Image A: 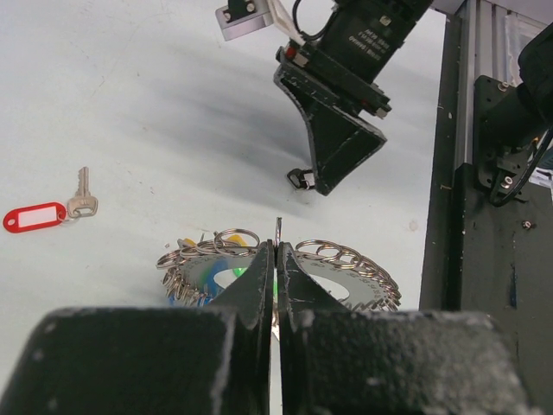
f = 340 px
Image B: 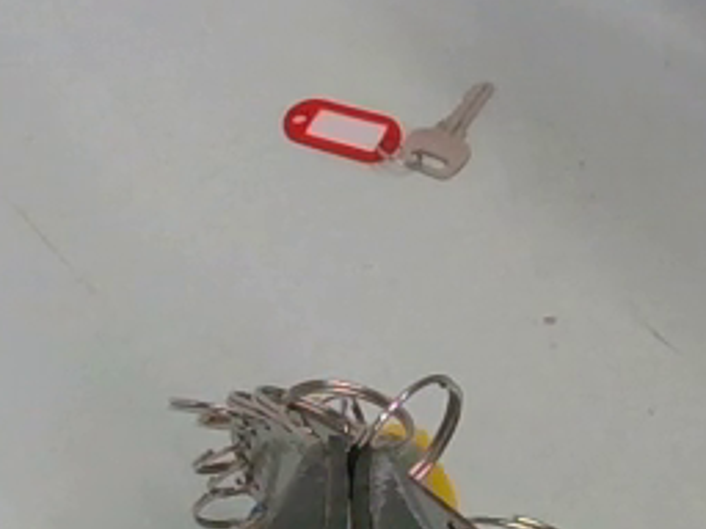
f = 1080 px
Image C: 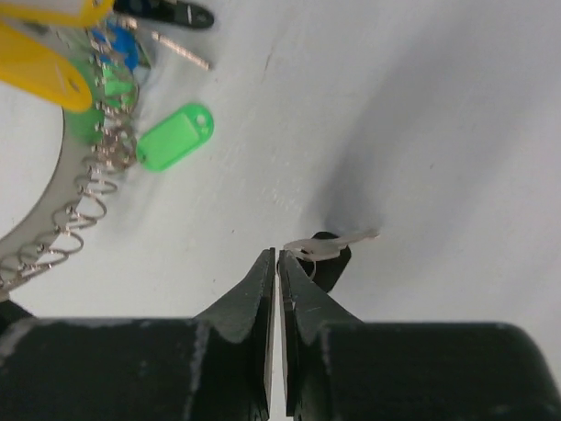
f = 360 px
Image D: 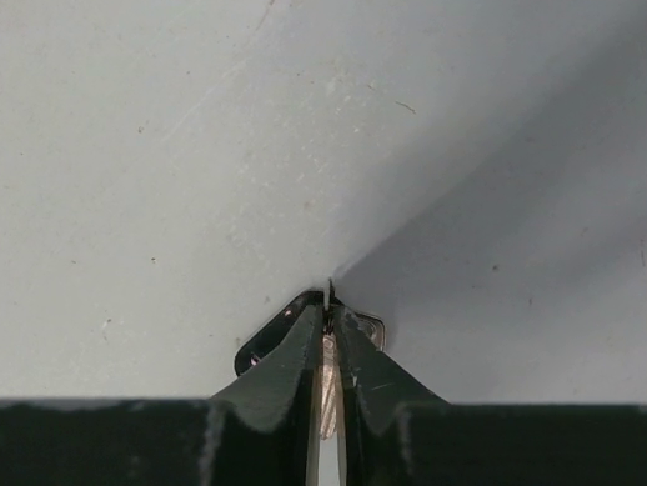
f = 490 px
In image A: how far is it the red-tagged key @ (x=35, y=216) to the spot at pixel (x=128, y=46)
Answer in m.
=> 0.23m
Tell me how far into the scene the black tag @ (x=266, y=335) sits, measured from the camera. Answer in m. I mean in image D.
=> 0.16m
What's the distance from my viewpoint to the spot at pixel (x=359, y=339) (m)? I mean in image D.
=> 0.11m
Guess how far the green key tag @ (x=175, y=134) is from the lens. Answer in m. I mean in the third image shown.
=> 0.20m
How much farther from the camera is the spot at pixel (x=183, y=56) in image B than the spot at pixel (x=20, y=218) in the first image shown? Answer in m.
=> 0.17m
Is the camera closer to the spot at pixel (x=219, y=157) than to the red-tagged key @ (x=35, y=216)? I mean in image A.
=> no
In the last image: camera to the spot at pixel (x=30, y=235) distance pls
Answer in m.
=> 0.18m
